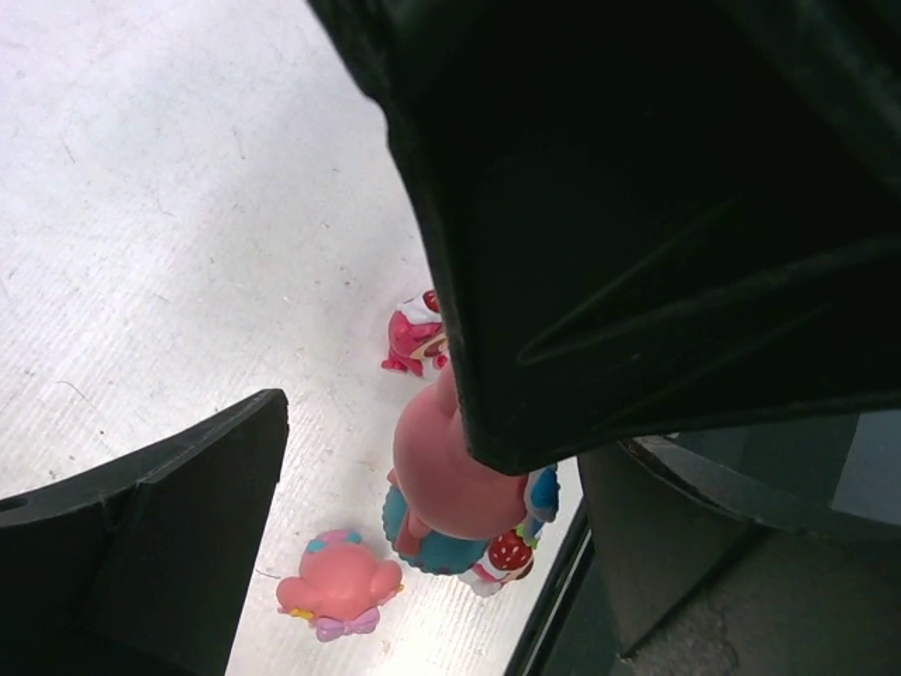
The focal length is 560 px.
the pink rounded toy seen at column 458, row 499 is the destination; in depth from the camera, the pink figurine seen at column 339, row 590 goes closer
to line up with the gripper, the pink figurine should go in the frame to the right.
